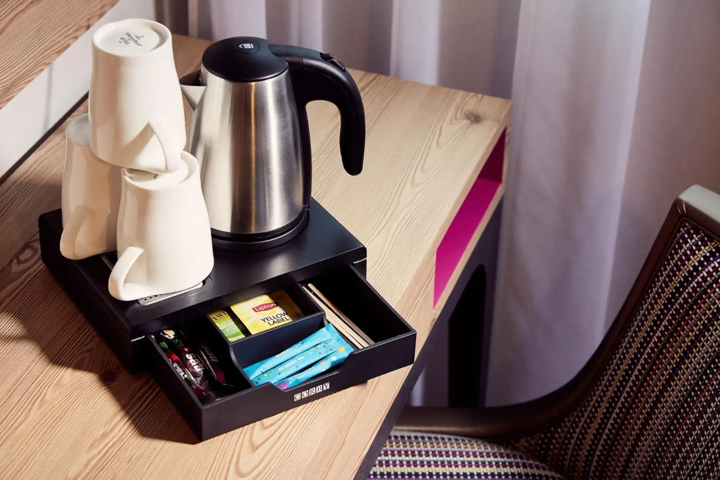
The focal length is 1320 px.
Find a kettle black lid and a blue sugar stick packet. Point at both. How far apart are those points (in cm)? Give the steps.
Kettle black lid: pixel (242, 60), depth: about 120.1 cm
Blue sugar stick packet: pixel (301, 360), depth: about 122.3 cm
Gap in the image plane: about 28.0 cm
Depth gap = 122.3 - 120.1 = 2.2 cm
Total distance = sqrt(gap in the image plane^2 + depth gap^2) = sqrt(28.0^2 + 2.2^2) = 28.1 cm
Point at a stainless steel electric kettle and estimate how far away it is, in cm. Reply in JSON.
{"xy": [265, 133], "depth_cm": 122.6}
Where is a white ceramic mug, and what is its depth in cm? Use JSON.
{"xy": [136, 97], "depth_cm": 113.3}
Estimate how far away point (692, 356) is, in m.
1.374
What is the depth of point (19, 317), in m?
1.282
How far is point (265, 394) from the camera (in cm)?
118.0
